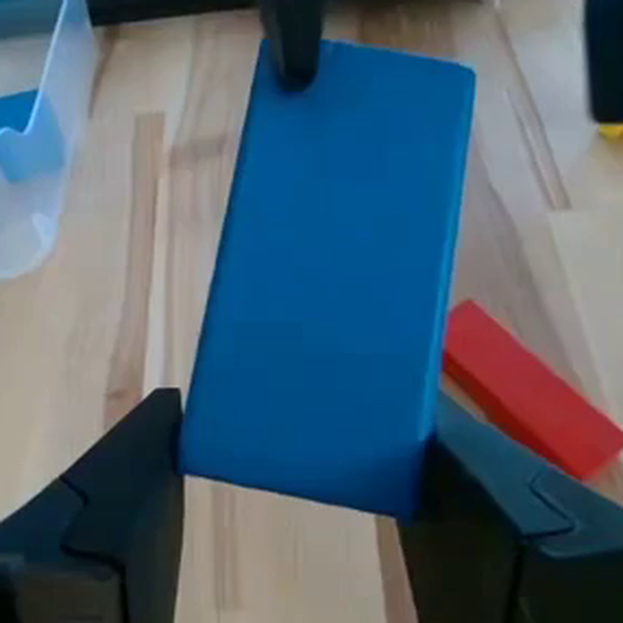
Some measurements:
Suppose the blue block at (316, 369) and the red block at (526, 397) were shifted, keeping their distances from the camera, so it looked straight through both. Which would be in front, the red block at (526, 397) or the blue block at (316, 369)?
the blue block
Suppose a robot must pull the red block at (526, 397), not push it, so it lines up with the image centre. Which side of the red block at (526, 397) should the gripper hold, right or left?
left
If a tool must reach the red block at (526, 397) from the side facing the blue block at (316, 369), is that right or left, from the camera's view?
left
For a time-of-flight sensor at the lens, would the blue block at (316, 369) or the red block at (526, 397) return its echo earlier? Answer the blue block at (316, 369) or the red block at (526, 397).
the blue block
